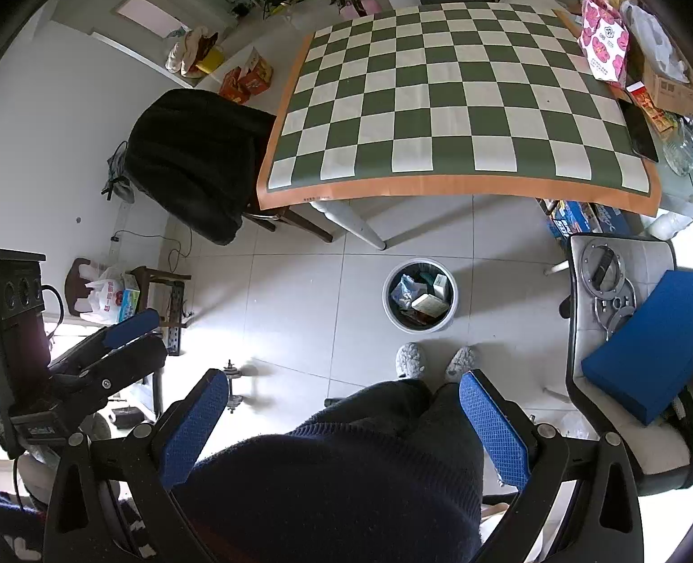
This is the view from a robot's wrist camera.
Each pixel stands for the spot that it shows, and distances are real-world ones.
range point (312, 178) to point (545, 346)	100.3 cm
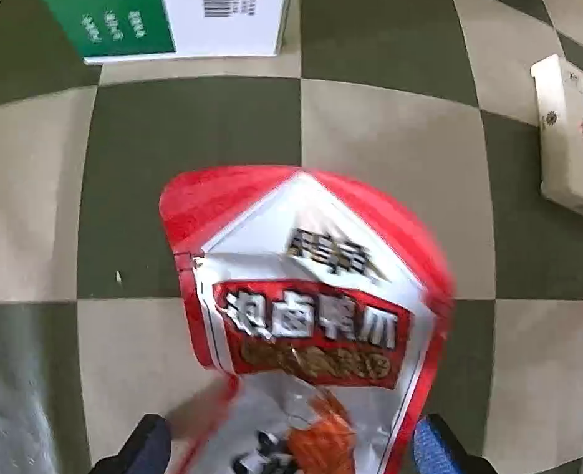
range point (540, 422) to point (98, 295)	18.5 cm
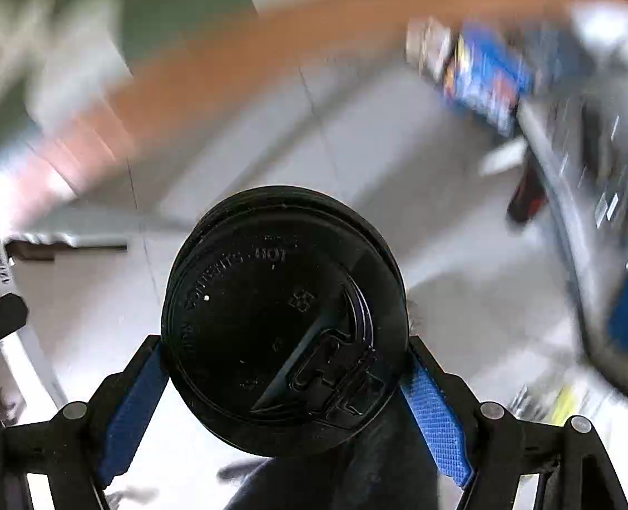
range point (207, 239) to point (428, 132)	80.1 cm
